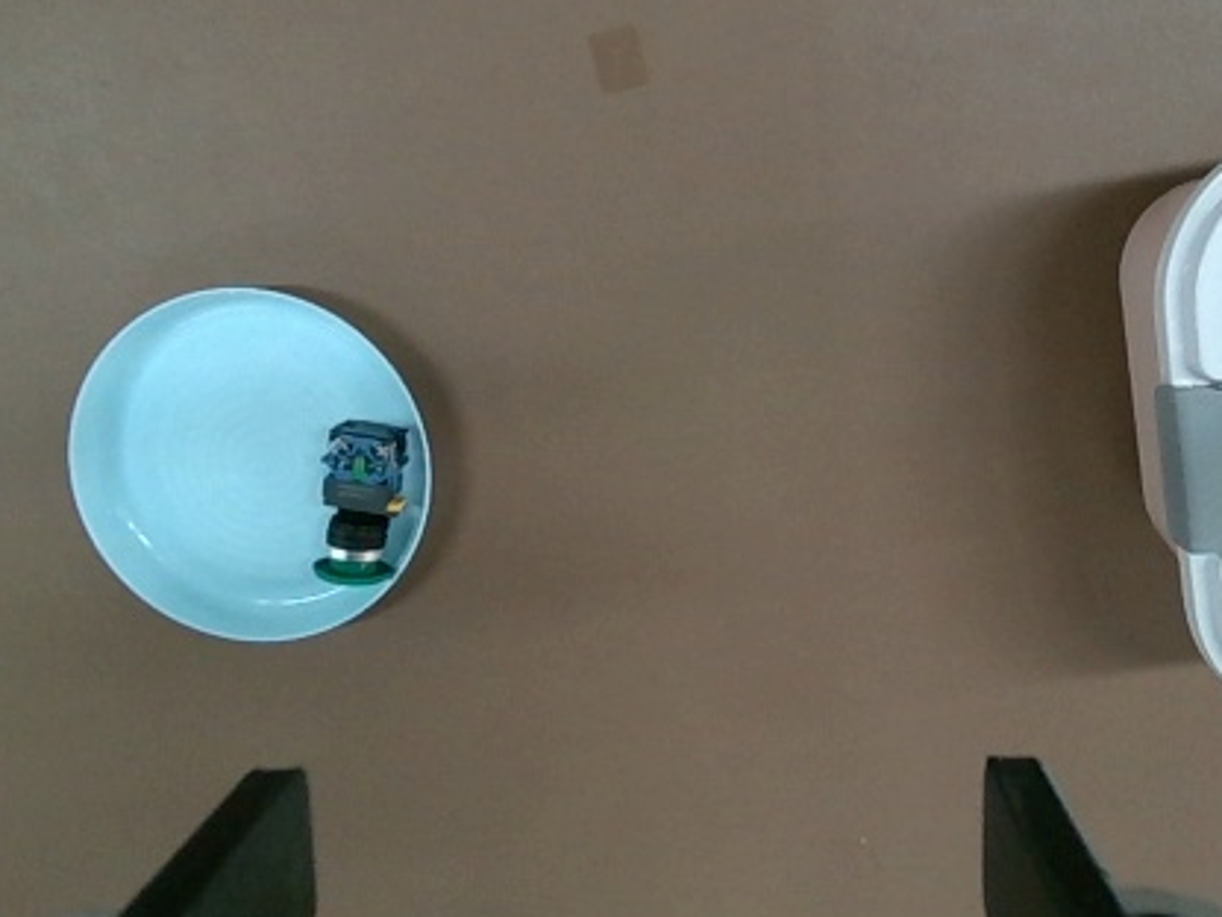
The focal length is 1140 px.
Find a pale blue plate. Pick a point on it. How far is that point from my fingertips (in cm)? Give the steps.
Where the fingertips would meet: pixel (654, 781), depth ≈ 16.4 cm
Pale blue plate: pixel (210, 404), depth ≈ 58.4 cm
Forward = object depth − fingertip depth = 58.4 − 16.4 = 42.0 cm
Right of the fingertips ≈ -25.5 cm
Down from the fingertips ≈ -3.5 cm
Total distance = √(forward² + right² + down²) = √(42.0² + (-25.5)² + (-3.5)²) = 49.3 cm
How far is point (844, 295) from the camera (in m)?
0.570
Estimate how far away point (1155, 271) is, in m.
0.429
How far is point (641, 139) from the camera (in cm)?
55.9
